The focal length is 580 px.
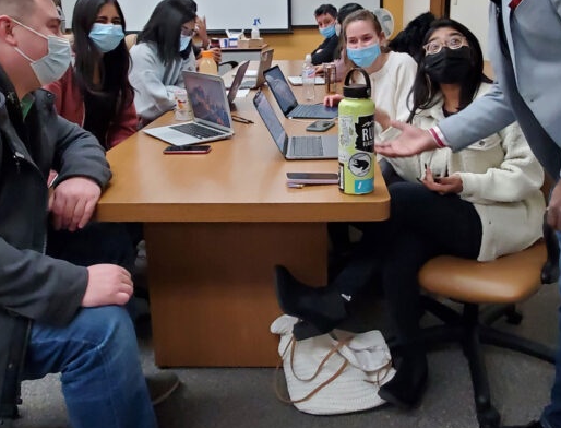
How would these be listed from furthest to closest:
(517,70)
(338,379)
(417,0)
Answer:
1. (417,0)
2. (338,379)
3. (517,70)

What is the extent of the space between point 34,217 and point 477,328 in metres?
1.37

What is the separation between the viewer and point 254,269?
176cm

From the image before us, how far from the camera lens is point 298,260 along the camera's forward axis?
1.75 metres

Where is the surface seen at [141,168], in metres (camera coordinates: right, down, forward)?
(-0.39, -0.13, 1.62)

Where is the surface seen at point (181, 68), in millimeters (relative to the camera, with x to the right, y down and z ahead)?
(-513, -764, 2978)

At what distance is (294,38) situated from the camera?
24.9 feet

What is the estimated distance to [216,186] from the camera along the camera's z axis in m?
1.44

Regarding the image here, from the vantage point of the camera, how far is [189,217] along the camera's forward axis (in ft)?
4.32

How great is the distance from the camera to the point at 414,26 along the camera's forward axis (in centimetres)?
319

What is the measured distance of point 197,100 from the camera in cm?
217

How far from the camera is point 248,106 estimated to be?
265 centimetres

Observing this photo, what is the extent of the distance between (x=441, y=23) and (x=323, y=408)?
4.09 feet

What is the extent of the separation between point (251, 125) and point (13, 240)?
1.20 meters

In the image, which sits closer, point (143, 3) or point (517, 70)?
point (517, 70)

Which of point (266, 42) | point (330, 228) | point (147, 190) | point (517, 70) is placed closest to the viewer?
point (517, 70)

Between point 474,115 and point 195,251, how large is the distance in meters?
0.88

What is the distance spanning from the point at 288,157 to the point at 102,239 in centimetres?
59

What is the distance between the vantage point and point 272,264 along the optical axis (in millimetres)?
1761

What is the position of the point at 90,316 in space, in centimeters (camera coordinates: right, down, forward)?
(-37, 20, 115)

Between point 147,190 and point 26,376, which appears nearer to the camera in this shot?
point 26,376

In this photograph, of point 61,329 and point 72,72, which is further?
point 72,72

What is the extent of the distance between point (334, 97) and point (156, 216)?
1.48 metres
